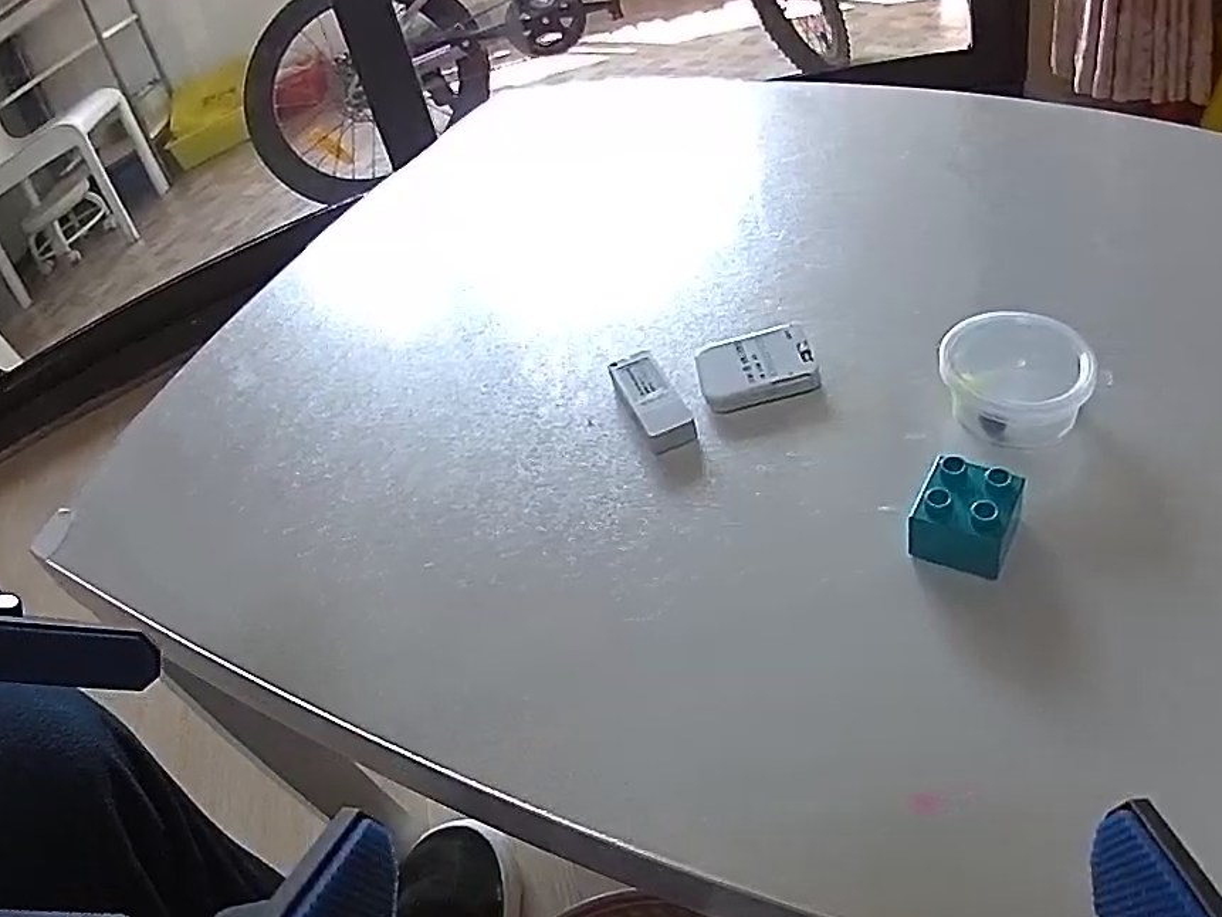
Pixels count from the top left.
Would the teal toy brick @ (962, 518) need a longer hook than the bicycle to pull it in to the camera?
no
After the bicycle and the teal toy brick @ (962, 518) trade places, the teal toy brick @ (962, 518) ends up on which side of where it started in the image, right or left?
left
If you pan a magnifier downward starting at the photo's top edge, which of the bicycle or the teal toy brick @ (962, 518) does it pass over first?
the bicycle
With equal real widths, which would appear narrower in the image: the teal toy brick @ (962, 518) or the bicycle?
the bicycle
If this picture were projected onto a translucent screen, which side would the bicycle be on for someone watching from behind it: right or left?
right
